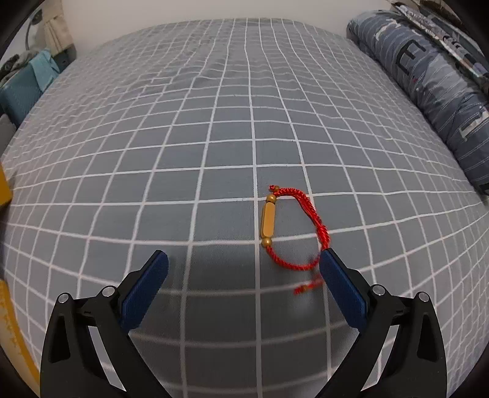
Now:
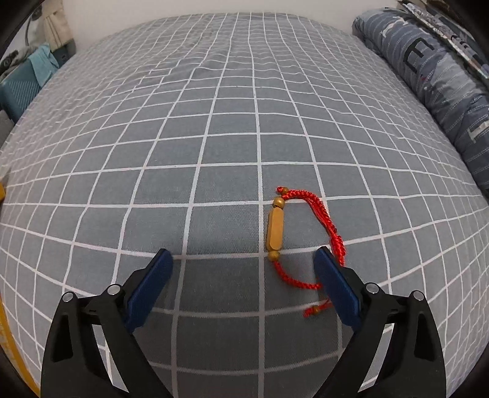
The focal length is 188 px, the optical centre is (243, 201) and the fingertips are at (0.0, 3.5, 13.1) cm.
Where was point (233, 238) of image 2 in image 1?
[233, 228]
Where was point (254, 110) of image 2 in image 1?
[250, 118]
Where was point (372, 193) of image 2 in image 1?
[356, 190]
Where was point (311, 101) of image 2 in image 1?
[303, 108]
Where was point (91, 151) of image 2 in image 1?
[102, 155]
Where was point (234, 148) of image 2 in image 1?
[233, 152]
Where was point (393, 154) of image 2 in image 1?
[379, 155]
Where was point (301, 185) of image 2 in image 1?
[291, 183]
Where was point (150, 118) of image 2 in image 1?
[156, 126]
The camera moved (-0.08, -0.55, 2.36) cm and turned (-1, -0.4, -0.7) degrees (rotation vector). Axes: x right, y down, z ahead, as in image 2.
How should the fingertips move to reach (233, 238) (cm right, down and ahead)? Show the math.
Same point in image 1: (233, 228)
Lens distortion: small
Without the rotation = (233, 228) rotated by (1, 0.4, 0.7) degrees = (234, 225)
Disparity in y = 225 − 238 = -13 px
Pixels from centre = 225 − 201 = 24 px
Depth = (focal length × move down − pixels from centre × move ahead) ÷ disparity = (188 × (-0.55) − 24 × 2.36) ÷ (-13) = (-103.4 − 56.64) ÷ (-13) = -160.04 ÷ (-13) = 12.3 cm
Right of the camera = (x − centre x) × depth ÷ focal length = (233 − 243) × 12.3 ÷ 188 = -0.7 cm
Down from the camera = (y − centre y) × depth ÷ focal length = (238 − 201) × 12.3 ÷ 188 = 2.4 cm
From the fingertips = (right, down, depth) − fingertips = (-0.7, 2.4, 12.3) − (0.0, 3.5, 13.1) = (-0.7, -1.1, -0.8) cm
Between the fingers? maybe
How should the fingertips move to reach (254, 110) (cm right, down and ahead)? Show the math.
Same point in image 1: (250, 118)
Lens distortion: small
Without the rotation = (250, 118) rotated by (1, 0.4, 0.7) degrees = (252, 114)
Disparity in y = 114 − 110 = 4 px, too small to triangulate
Estimated depth ≈ 19.3 cm
Right of the camera ≈ 1.2 cm
Down from the camera ≈ -10.1 cm
From the fingertips = (right, down, depth) − fingertips = (1.2, -10.1, 19.3) − (0.0, 3.5, 13.1) = (1.2, -13.6, 6.2) cm
Between the fingers? no
